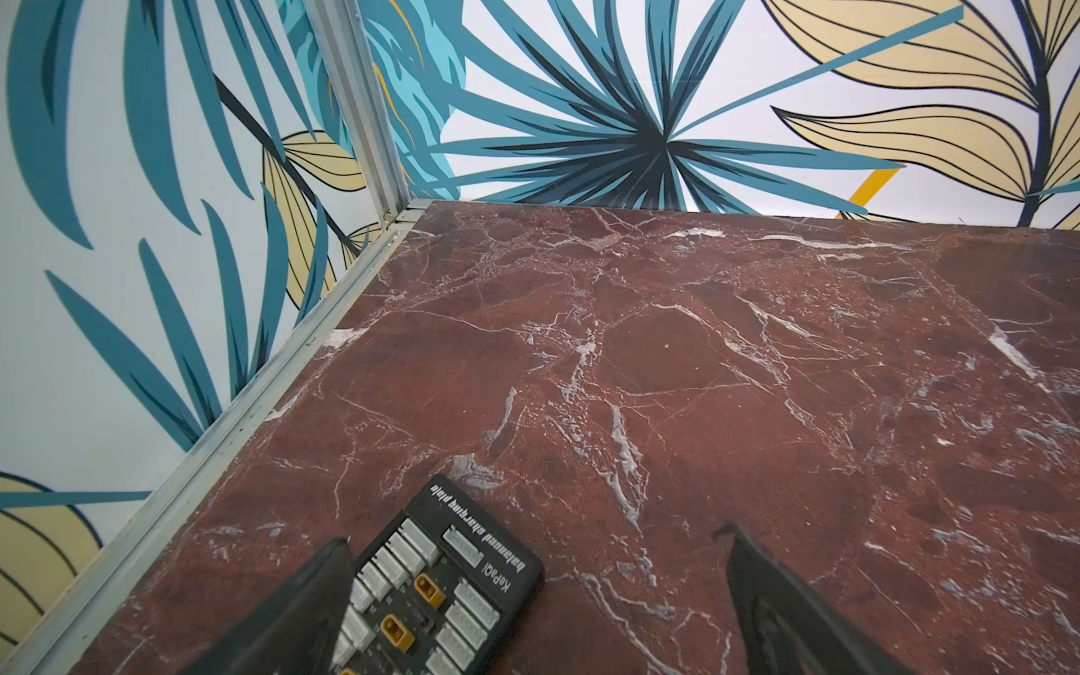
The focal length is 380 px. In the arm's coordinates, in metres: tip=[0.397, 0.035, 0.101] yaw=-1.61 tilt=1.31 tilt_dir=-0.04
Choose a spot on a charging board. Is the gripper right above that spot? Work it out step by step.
Charging board: at (456, 579)
Going straight down, the gripper lands at: (540, 639)
Offset right in the image ≈ -0.035 m
Offset up in the image ≈ 0.017 m
Image right, in the arm's axes = (cos(yaw), sin(yaw)) = (cos(-1.61), sin(-1.61)) = (-0.039, -0.999)
Image up, in the arm's axes = (-sin(yaw), cos(yaw)) = (0.999, -0.039)
Move = offset right × image right + offset up × image up = -0.035 × (-0.039, -0.999) + 0.017 × (0.999, -0.039) = (0.018, 0.034) m
Goal = tip + move = (0.397, 0.035) + (0.018, 0.034) = (0.415, 0.069) m
Distance to move = √(0.018² + 0.034²) = 0.038 m
Lined up (within 0.02 m)? 0.038 ≥ 0.02, so no
